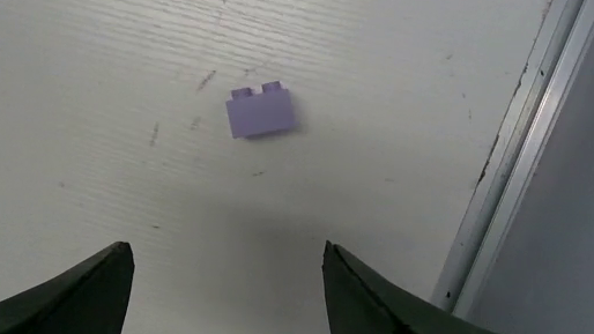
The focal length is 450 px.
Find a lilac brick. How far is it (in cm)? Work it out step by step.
Pixel: (262, 113)
Edge pixels: (229, 116), (290, 104)
Span in pixels = sqrt((290 - 229)**2 + (116 - 104)**2) = 62 px
Physical span ~ 3.1 cm
Depth = focal length * physical span / span in pixels = 450 * 3.1 / 62 = 22.5 cm
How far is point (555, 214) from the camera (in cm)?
26.5
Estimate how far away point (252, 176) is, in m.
0.267
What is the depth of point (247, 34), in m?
0.246
